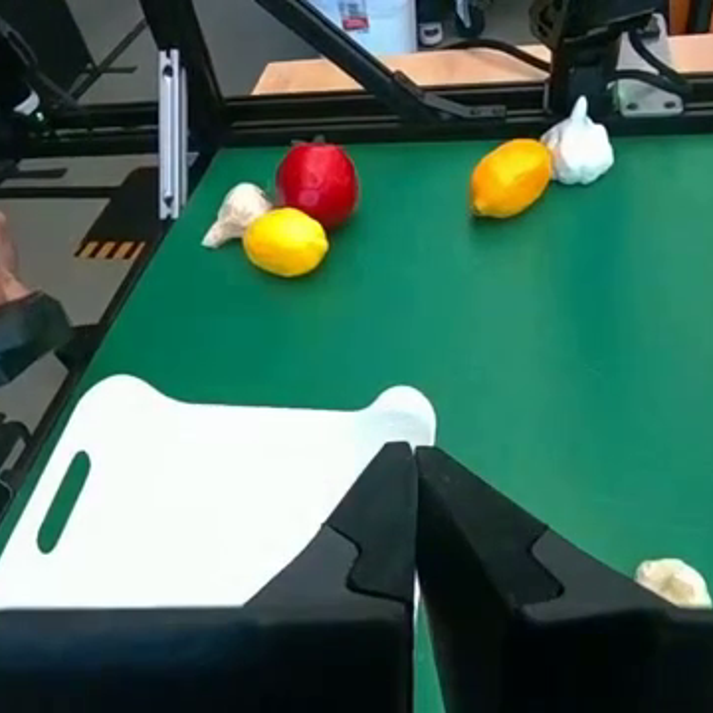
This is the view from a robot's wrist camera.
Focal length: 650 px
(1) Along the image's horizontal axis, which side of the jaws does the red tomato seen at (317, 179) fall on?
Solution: Left.
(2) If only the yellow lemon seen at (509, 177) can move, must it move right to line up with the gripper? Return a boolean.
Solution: False
